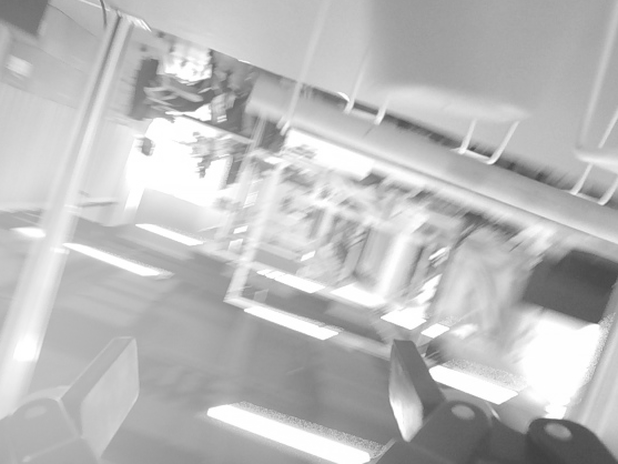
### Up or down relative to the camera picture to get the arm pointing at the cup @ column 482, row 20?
up

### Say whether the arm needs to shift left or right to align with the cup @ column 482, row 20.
right

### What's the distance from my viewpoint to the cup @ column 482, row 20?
0.145m

